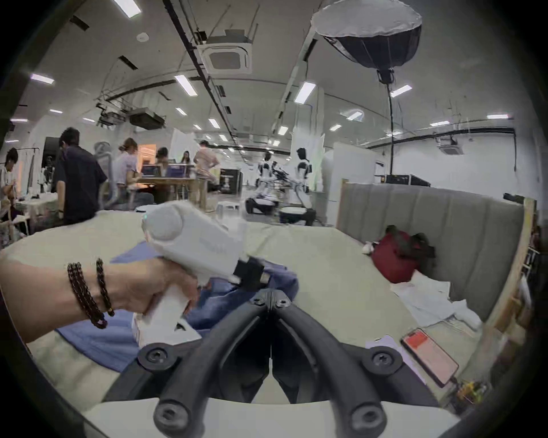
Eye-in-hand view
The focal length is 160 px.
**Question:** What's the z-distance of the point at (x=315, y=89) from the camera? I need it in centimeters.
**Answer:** approx. 504 centimeters

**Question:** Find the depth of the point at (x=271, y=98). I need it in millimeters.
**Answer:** approx. 5845 millimeters

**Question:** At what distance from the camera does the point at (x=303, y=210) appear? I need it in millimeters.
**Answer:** approx. 3050 millimeters

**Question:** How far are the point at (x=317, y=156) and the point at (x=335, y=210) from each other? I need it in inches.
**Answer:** approx. 58 inches

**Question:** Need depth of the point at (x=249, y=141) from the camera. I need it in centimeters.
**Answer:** approx. 784 centimeters

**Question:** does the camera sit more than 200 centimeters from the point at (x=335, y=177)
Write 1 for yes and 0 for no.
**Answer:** 1

